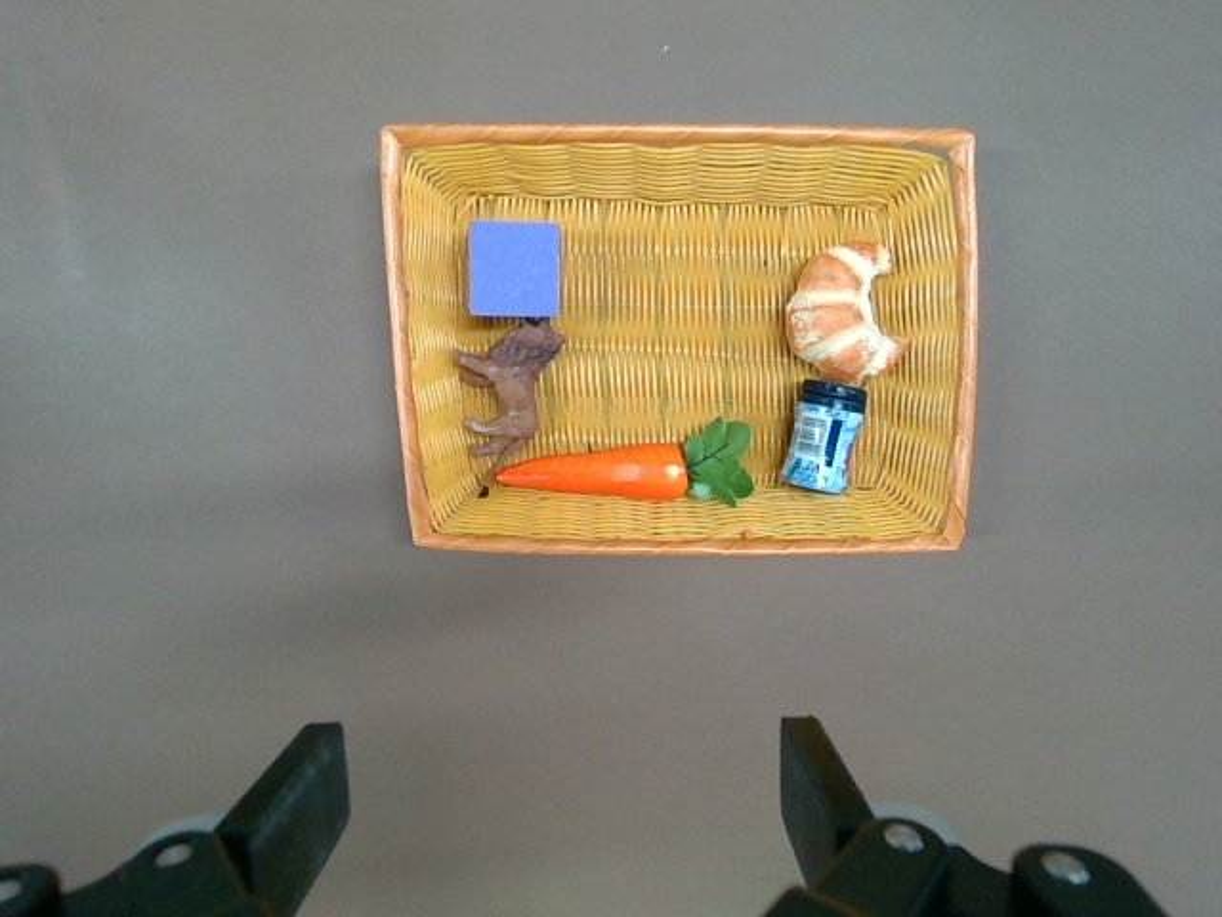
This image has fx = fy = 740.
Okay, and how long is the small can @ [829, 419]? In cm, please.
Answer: Approximately 7.6cm.
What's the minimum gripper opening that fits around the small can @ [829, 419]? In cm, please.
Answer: Best guess: 4.1cm.
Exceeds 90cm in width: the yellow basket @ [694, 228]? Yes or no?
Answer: No
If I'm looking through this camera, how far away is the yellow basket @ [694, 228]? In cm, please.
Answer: Looks like 54.6cm.
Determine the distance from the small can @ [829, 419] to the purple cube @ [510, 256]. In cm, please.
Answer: Looks like 24.7cm.
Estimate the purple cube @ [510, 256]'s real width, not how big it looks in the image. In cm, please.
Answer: 5.9cm wide.
